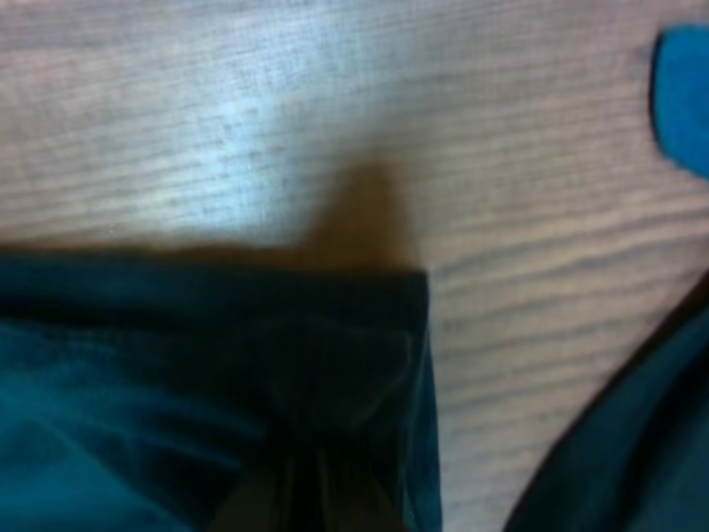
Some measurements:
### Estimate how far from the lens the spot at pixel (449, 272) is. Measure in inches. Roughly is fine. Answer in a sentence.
In camera coordinates, the spot at pixel (449, 272) has a depth of 6 inches.

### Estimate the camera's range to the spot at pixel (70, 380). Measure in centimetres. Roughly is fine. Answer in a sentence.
The camera is separated from the spot at pixel (70, 380) by 15 centimetres.

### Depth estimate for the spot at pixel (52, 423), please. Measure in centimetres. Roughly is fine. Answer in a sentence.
The spot at pixel (52, 423) is at a depth of 15 centimetres.

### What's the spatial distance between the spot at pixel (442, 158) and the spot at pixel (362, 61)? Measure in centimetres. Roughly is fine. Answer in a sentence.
Going straight from the spot at pixel (442, 158) to the spot at pixel (362, 61) covers 4 centimetres.

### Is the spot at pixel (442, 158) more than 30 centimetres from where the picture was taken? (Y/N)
N

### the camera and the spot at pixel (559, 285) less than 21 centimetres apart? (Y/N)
Y

